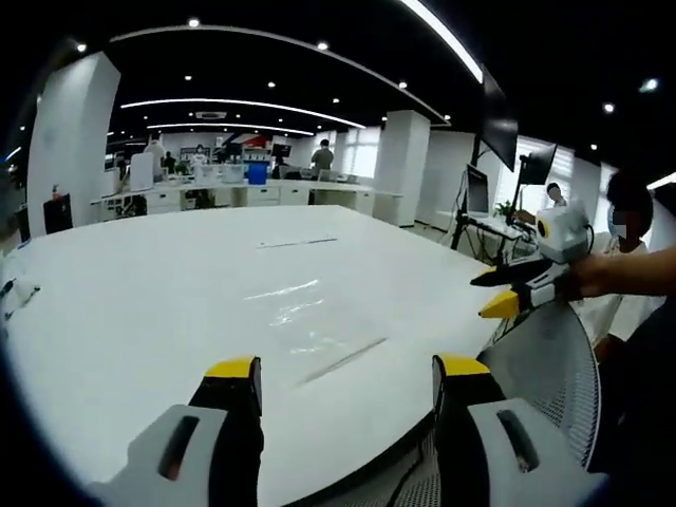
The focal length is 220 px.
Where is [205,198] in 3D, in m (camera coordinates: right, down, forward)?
(-2.869, -1.178, 3.903)

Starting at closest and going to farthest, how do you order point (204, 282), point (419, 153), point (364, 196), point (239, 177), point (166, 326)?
point (166, 326) → point (204, 282) → point (239, 177) → point (364, 196) → point (419, 153)

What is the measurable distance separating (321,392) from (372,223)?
98.3 cm

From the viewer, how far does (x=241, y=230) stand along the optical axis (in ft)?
2.45

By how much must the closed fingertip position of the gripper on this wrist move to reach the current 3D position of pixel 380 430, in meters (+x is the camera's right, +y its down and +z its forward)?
(0.042, 0.138, 0.060)

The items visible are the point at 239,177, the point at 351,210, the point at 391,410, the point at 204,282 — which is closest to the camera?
the point at 391,410

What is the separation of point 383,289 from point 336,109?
233.03 inches

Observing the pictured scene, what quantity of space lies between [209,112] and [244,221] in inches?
228.36

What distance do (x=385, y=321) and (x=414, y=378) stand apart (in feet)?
0.43

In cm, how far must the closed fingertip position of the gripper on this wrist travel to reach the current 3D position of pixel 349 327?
24.0

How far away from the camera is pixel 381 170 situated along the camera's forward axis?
180.74 inches

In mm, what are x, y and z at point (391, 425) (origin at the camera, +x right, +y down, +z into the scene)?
(53, 188, 191)

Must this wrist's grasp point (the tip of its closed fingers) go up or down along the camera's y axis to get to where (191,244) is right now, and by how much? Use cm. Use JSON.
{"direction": "up", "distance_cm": 8.2}

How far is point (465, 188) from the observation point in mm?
917

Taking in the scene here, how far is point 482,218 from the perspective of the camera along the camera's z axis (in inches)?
41.09

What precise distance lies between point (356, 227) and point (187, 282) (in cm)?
74.6

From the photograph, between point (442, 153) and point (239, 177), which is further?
point (442, 153)

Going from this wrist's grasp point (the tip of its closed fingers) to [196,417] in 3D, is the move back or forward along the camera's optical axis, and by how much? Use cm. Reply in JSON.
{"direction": "back", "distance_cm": 7.8}

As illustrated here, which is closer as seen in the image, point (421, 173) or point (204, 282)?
point (204, 282)

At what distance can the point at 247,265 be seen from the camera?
1.649 feet

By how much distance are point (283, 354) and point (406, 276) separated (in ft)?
1.30

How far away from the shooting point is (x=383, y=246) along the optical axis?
791 mm

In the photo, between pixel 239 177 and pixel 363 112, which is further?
pixel 363 112

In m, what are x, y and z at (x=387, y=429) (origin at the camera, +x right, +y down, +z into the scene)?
(0.047, 0.189, 0.185)

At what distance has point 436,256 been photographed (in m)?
0.78

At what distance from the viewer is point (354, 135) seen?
216.02 inches

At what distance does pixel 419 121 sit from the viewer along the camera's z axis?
3968 mm
